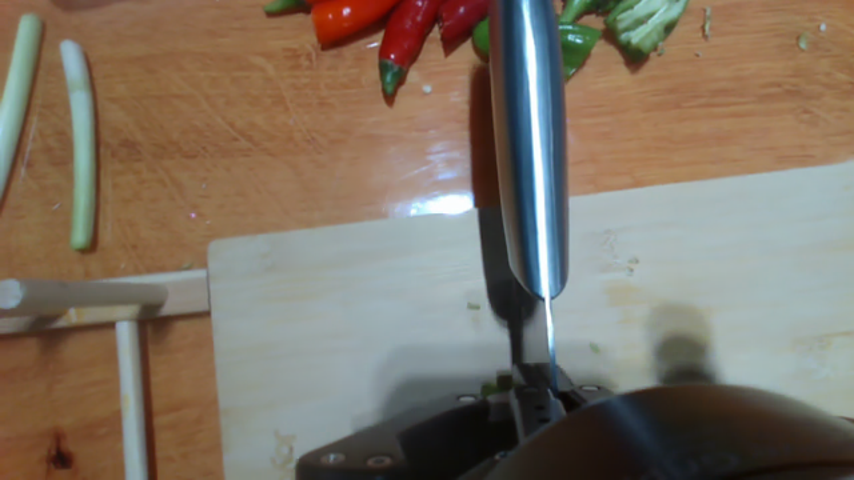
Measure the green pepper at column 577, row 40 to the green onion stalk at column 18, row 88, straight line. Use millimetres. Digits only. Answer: 261
